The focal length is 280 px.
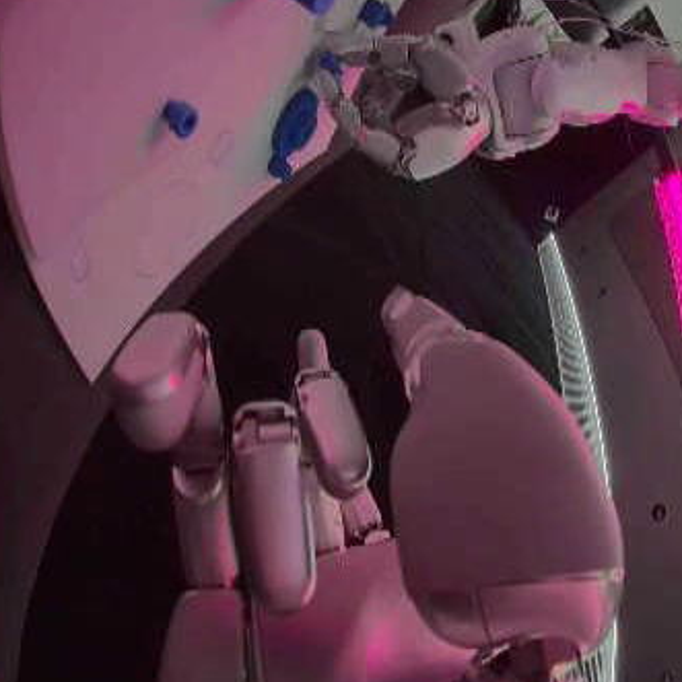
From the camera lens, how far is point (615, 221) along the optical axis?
5.396 feet

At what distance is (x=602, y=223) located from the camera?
178.6cm

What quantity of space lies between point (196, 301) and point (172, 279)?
0.276 ft

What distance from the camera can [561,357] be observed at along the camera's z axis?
180.7 centimetres

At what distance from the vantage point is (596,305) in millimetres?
1635

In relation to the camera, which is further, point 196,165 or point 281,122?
point 281,122

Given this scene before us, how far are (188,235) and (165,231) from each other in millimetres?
33

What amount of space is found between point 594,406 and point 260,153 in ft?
7.260

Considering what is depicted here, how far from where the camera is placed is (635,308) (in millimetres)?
1275

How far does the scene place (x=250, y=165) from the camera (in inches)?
9.54

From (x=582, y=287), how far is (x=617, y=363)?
2.509 feet

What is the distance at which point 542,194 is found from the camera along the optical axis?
224.6cm

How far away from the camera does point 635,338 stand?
1.217 m

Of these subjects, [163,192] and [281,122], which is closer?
[163,192]

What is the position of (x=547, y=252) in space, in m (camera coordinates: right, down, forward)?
(2.152, -0.833, 2.385)

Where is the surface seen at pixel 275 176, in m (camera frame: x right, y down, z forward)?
(-0.074, -0.141, 0.282)

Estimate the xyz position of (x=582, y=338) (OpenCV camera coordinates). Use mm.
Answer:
(1918, -66, 1678)

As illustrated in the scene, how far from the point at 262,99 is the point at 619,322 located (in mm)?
2430

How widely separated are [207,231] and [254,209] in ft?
0.486

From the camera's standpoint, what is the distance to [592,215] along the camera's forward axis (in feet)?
6.369
